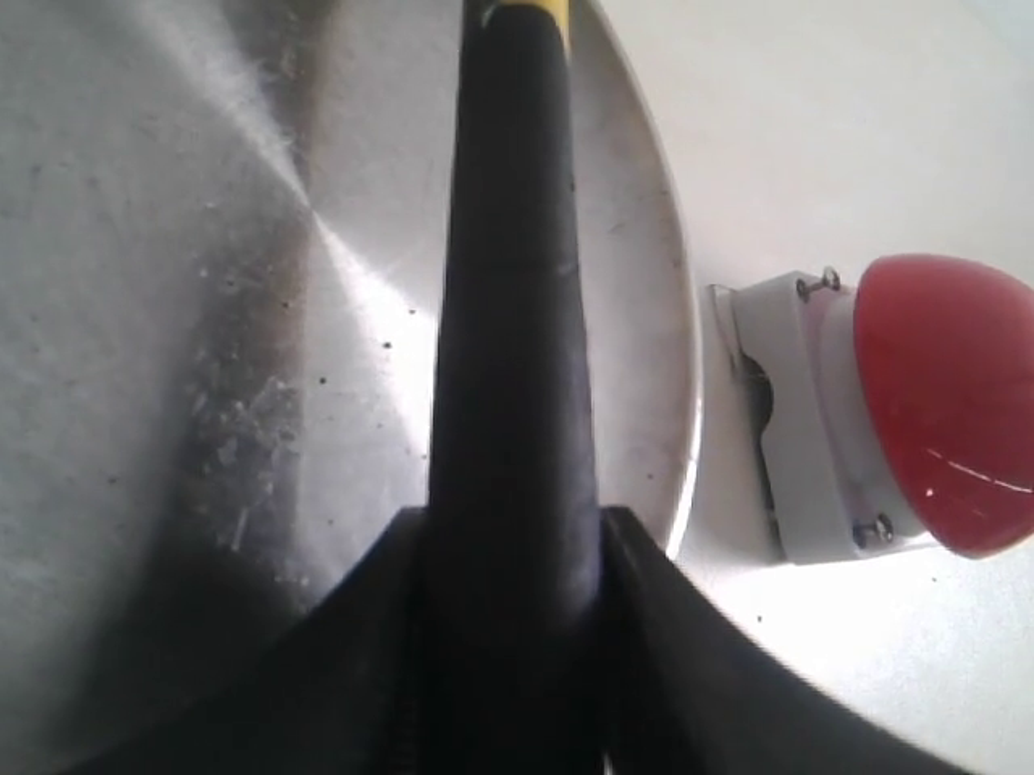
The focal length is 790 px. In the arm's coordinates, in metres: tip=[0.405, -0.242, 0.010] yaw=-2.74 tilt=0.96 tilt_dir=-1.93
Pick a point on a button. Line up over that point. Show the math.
Button: pixel (945, 404)
Where the gripper would land: (390, 566)
Offset right in the image ≈ 0.133 m
Offset up in the image ≈ 0.042 m
Image right, in the arm's axes = (cos(yaw), sin(yaw)) = (cos(-2.74), sin(-2.74)) = (-0.920, -0.391)
Image up, in the arm's axes = (-sin(yaw), cos(yaw)) = (0.391, -0.920)
Move = offset right * image right + offset up * image up = 0.133 * (-0.920, -0.391) + 0.042 * (0.391, -0.920) = (-0.106, -0.091) m
New position = tip + move = (0.405, -0.242) + (-0.106, -0.091) = (0.299, -0.333) m
Distance to move = sqrt((-0.106)^2 + (-0.091)^2) = 0.140 m
Lined up before moving (within 0.02 m)? 0.140 >= 0.02, so no
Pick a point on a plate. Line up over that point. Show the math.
Plate: pixel (180, 323)
Where the gripper would land: (390, 566)
Offset right in the image ≈ -0.041 m
Offset up in the image ≈ 0.037 m
Image right, in the arm's axes = (cos(yaw), sin(yaw)) = (cos(-2.74), sin(-2.74)) = (-0.920, -0.391)
Image up, in the arm's axes = (-sin(yaw), cos(yaw)) = (0.391, -0.920)
Move = offset right * image right + offset up * image up = -0.041 * (-0.920, -0.391) + 0.037 * (0.391, -0.920) = (0.052, -0.018) m
New position = tip + move = (0.405, -0.242) + (0.052, -0.018) = (0.457, -0.260) m
Distance to move = sqrt(0.052^2 + (-0.018)^2) = 0.055 m
Lined up before moving (within 0.02 m)? 0.055 >= 0.02, so no
